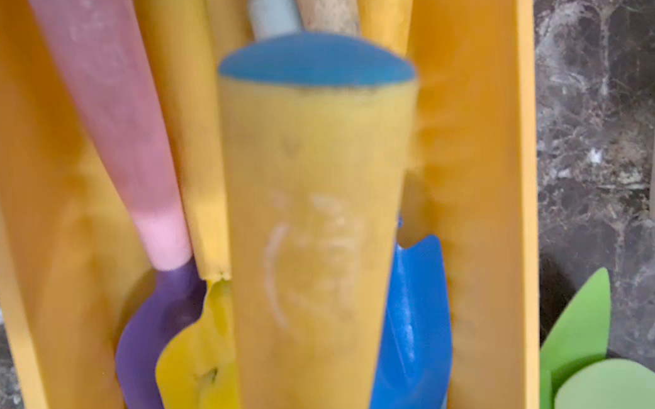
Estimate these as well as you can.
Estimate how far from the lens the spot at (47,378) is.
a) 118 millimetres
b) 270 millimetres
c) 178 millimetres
a
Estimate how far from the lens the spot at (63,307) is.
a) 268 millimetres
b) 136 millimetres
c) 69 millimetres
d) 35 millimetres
b
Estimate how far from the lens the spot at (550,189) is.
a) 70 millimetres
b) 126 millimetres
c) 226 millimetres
c
